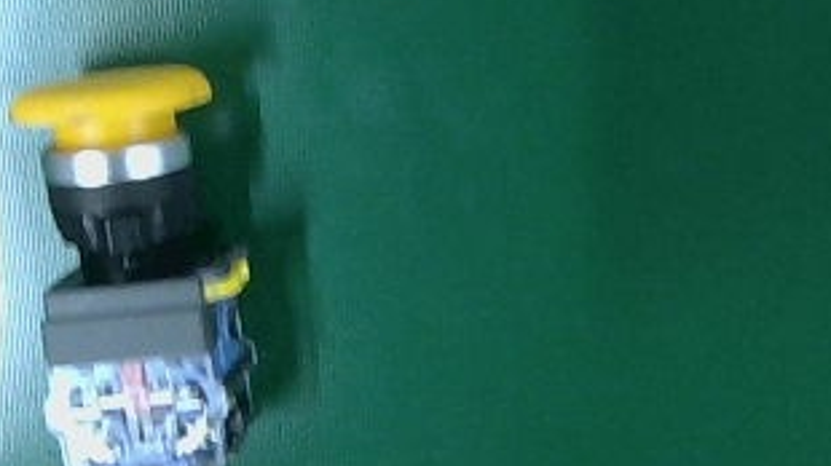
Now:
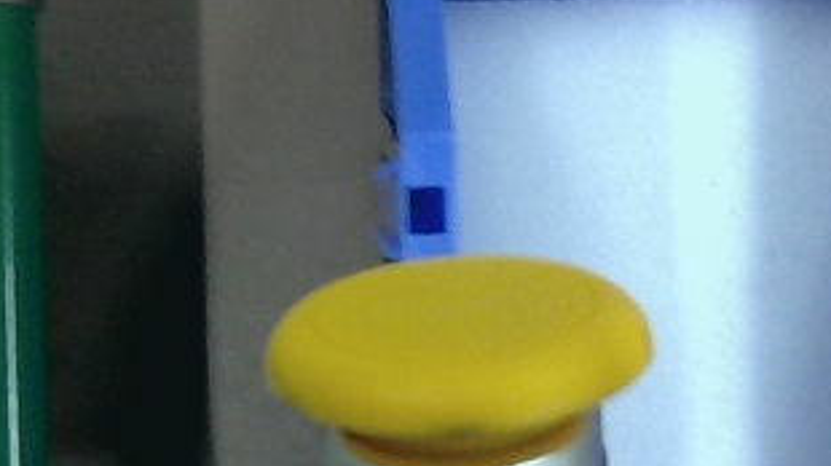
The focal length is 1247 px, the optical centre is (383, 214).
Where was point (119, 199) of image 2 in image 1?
out of view
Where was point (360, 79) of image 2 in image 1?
out of view
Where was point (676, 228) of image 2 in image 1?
out of view
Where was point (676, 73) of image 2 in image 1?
out of view
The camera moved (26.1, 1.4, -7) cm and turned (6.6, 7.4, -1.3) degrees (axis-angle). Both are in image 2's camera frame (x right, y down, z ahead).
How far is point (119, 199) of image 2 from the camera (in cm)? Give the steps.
In image 1: out of view, so can't triangulate
Depth ~ 39.6 cm
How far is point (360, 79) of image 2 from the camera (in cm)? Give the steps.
In image 1: out of view, so can't triangulate
Depth ~ 39.7 cm
